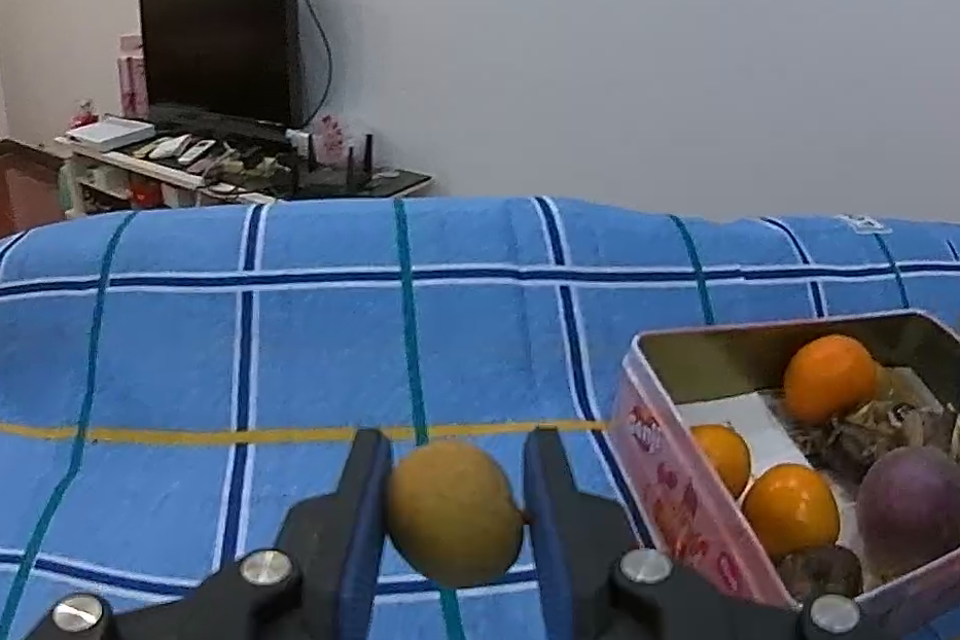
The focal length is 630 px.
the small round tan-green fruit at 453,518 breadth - 2 centimeters
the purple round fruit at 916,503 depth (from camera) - 17 centimeters
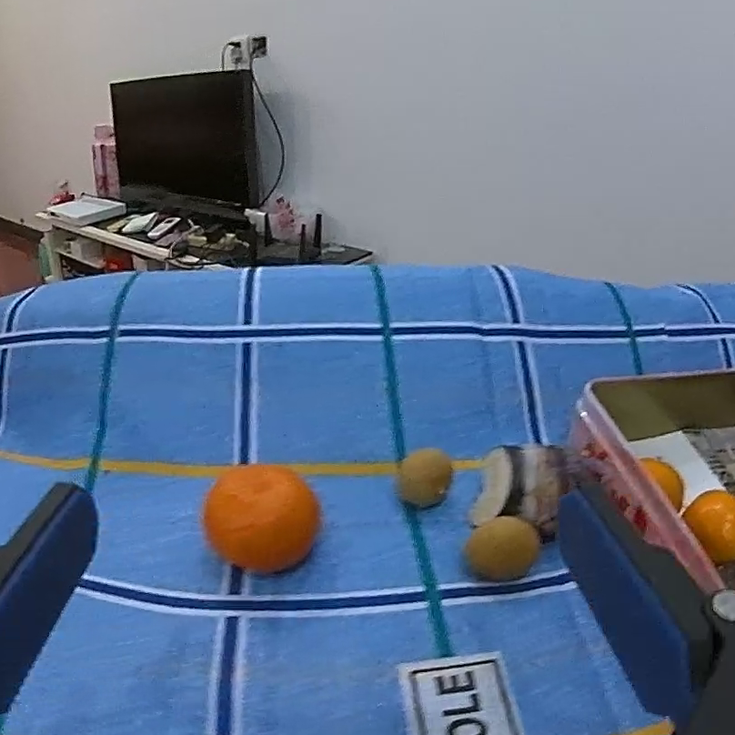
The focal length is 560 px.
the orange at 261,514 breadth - 5 centimeters
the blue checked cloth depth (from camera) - 15 centimeters
